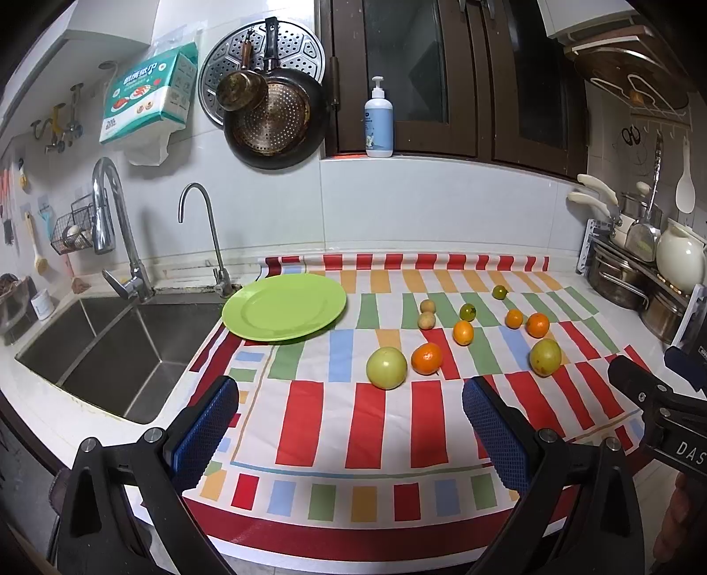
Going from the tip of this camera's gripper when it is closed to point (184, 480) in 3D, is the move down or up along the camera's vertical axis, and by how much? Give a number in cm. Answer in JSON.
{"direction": "down", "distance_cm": 1.9}

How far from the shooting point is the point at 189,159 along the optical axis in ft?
1.64

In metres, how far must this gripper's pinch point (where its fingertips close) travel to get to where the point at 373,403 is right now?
0.19

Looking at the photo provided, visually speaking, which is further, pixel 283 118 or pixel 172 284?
pixel 172 284

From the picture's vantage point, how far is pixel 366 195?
553mm

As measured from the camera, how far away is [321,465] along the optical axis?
0.747 feet

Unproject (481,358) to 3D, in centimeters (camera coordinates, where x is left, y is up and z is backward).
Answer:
(-18.5, -8.2, -34.5)

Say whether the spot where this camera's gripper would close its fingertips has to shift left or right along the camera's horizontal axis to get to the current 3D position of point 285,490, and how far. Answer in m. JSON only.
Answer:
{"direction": "left", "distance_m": 0.060}

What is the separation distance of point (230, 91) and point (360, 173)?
1.042 ft

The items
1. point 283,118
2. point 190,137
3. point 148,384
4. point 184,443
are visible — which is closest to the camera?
point 184,443

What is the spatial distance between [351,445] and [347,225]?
0.46m

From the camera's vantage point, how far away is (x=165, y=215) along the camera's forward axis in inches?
22.48

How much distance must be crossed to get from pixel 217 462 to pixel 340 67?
0.75 meters

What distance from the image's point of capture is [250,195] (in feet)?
1.82

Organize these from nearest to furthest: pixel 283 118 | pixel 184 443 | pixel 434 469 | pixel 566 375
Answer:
pixel 184 443 < pixel 434 469 < pixel 566 375 < pixel 283 118

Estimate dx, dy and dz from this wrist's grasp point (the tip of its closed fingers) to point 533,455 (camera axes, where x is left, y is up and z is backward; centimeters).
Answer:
(-5.2, -0.9, 7.6)

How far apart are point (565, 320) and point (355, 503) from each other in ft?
1.59

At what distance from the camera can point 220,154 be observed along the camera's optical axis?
500 millimetres

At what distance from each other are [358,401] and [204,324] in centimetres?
43.9

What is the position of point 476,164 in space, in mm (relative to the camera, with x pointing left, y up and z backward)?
(-283, 306, -508)

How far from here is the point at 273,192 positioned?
55.1 cm

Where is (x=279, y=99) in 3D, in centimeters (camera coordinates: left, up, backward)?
(13.8, 38.7, -40.6)

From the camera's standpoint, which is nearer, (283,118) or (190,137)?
(283,118)

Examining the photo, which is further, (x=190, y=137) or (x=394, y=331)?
(x=190, y=137)

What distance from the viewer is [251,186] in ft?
1.78

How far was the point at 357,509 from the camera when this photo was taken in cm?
18.6

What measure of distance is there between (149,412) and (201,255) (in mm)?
429
